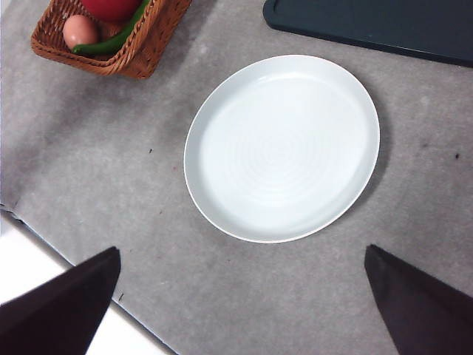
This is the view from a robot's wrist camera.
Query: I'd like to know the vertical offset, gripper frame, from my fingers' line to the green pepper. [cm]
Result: Roughly 8 cm up.
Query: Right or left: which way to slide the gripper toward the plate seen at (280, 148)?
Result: Right, as far as I can tell.
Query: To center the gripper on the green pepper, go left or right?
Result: The answer is left.
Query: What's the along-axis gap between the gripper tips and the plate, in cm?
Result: Approximately 21 cm.
